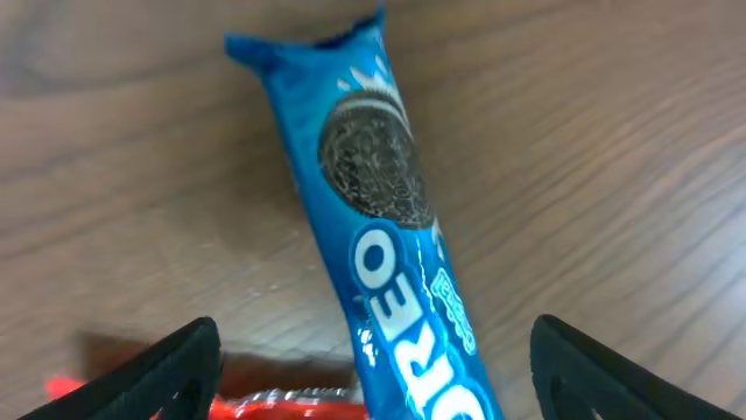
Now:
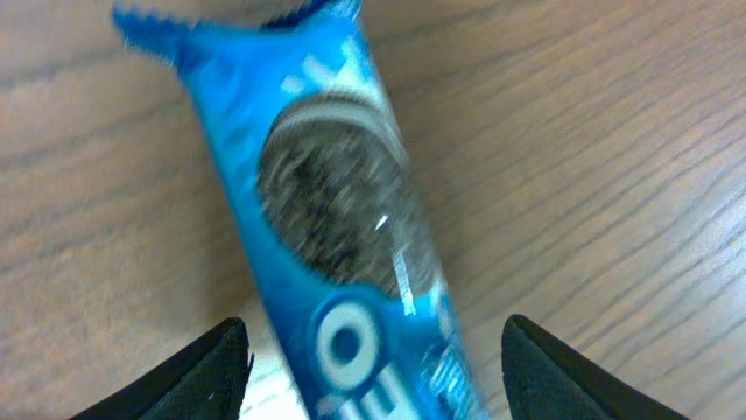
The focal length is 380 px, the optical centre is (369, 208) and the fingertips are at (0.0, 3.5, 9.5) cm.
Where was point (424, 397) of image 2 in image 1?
[425, 296]
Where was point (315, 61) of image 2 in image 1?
[356, 69]
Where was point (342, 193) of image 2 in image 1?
[372, 156]
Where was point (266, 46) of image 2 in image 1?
[324, 59]
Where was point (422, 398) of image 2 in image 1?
[424, 297]
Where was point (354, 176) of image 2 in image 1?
[382, 146]
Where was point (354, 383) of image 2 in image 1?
[379, 284]
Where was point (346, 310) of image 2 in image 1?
[374, 235]
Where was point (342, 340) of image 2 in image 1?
[371, 254]
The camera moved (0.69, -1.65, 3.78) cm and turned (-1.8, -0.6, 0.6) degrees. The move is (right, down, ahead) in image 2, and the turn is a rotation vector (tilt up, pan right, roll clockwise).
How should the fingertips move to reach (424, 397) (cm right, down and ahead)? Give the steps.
Same point in image 1: (425, 296)
Lens distortion: small
With the camera's turn undone = (425, 296) rotated by (1.8, 0.6, -0.6) degrees = (430, 283)
Parallax in y = 283 − 397 = -114 px
Pixels from centre = 283 − 208 = 75 px
Depth = (focal length × move down − pixels from centre × move ahead) / parallax = (380 × (-1.65) − 75 × 3.78) / (-114) = (-627 − 283.5) / (-114) = -910.5 / (-114) = 8.0 cm
Right of the camera = (x − centre x) × depth / focal length = (424 − 369) × 8.0 / 380 = 1.2 cm
Down from the camera = (y − centre y) × depth / focal length = (397 − 208) × 8.0 / 380 = 4.0 cm
Offset = (right, down, depth) − fingertips = (1.2, 4.0, 8.0) − (0.0, 3.5, 9.5) = (1.2, 0.5, -1.5) cm
Between the fingers? yes
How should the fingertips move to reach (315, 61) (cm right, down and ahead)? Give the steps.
Same point in image 1: (356, 69)
Lens distortion: small
With the camera's turn undone = (356, 69) rotated by (1.8, 0.6, -0.6) degrees = (358, 55)
Parallax in x = 358 − 315 = 43 px
Pixels from centre = 358 − 369 = -11 px
Depth = (focal length × move right − pixels from centre × move ahead) / parallax = (380 × 0.69 − (-11) × 3.78) / 43 = (262.2 − (-41.58)) / 43 = 303.78 / 43 = 7.1 cm
Right of the camera = (x − centre x) × depth / focal length = (315 − 369) × 7.1 / 380 = -1.0 cm
Down from the camera = (y − centre y) × depth / focal length = (61 − 208) × 7.1 / 380 = -2.7 cm
Offset = (right, down, depth) − fingertips = (-1.0, -2.7, 7.1) − (0.0, 3.5, 9.5) = (-1.0, -6.2, -2.4) cm
Between the fingers? no
